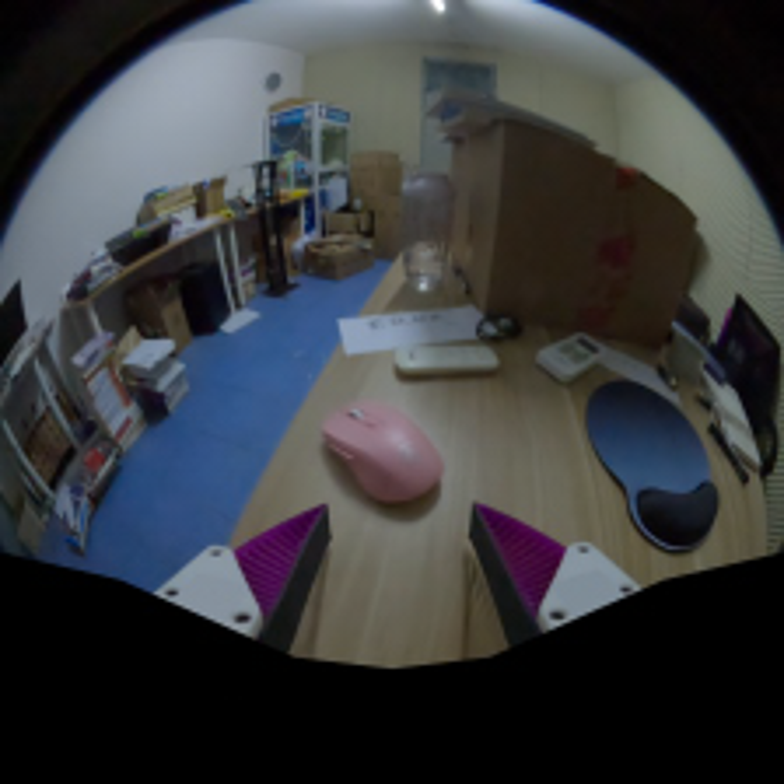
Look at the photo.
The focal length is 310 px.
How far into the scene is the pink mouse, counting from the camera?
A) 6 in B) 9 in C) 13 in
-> B
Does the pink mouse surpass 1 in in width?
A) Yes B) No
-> A
